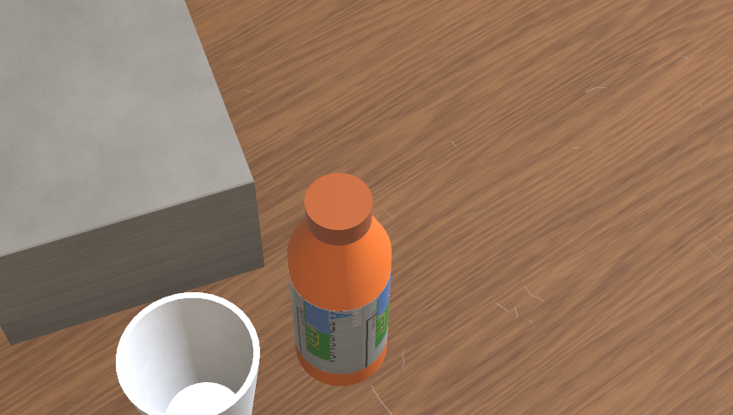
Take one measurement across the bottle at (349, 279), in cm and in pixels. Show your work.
Physical size ≈ 4.7 cm
Edges: (290, 279), (390, 279)
Size in pixels = 390 - 290 = 100 px
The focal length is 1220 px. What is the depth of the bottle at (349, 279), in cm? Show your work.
Depth = focal length * physical size / size in pixels = 1220 * 4.7 / 100 = 57.3 cm
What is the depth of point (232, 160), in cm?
61.2
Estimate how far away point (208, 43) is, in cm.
76.5
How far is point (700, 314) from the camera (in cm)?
66.4
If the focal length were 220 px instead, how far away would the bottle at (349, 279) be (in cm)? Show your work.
Depth = focal length * physical size / size in pixels = 220 * 4.7 / 100 = 10.3 cm
